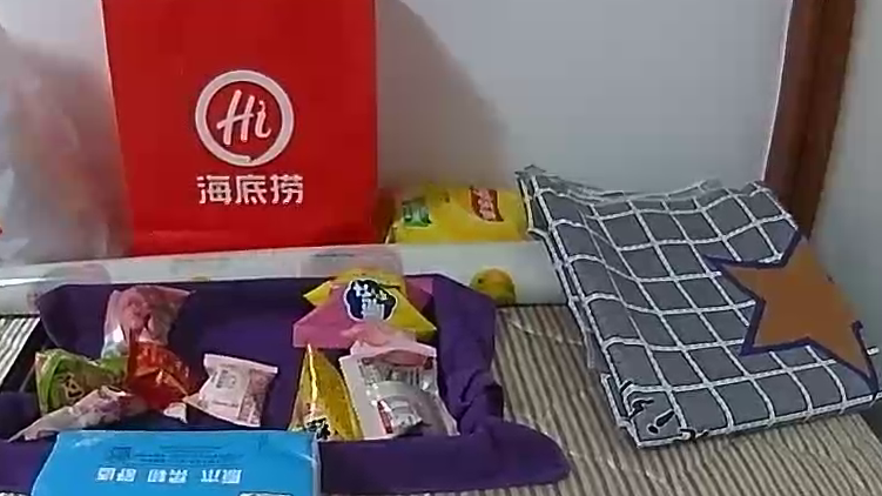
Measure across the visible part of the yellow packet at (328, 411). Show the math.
True size: about 4.5 cm
Endpoints: (323, 438), (337, 368)
Size in pixels = sqrt((337 - 323)^2 + (438 - 368)^2) = 71 px
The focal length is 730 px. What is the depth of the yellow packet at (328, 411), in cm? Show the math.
Distance from the camera = focal length * true size / size in pixels = 730 * 4.5 / 71 = 46.3 cm
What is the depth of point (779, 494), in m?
0.410
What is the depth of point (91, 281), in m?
0.589
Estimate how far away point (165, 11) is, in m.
0.535
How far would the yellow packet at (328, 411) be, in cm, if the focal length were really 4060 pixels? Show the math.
Distance from the camera = focal length * true size / size in pixels = 4060 * 4.5 / 71 = 257.3 cm
